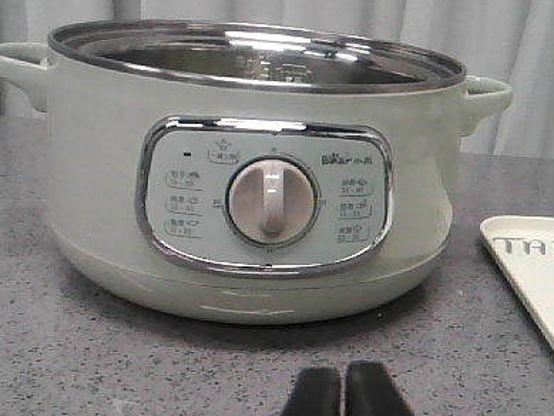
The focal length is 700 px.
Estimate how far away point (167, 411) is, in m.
0.306
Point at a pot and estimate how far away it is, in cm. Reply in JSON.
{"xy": [249, 173], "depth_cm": 30.8}
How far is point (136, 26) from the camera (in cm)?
46.6
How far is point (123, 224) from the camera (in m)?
0.335
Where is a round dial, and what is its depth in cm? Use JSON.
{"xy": [272, 194], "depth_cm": 30.6}
